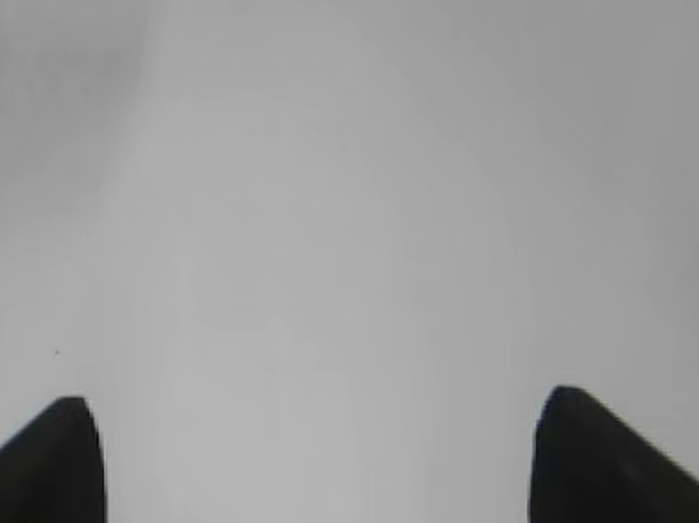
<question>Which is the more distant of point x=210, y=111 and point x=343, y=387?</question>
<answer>Point x=210, y=111 is further.</answer>
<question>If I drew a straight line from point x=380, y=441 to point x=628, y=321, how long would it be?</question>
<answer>My estimate is 12.5 cm.</answer>
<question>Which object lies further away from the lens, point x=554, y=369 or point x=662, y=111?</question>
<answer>The more distant is point x=662, y=111.</answer>
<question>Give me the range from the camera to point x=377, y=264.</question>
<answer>Approximately 39.8 cm.</answer>
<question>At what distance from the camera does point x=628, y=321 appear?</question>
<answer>It's 38.7 cm away.</answer>
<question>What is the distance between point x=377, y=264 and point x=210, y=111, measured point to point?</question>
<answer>Approximately 12.3 cm.</answer>
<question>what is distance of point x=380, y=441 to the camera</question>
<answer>34.7 cm from the camera.</answer>
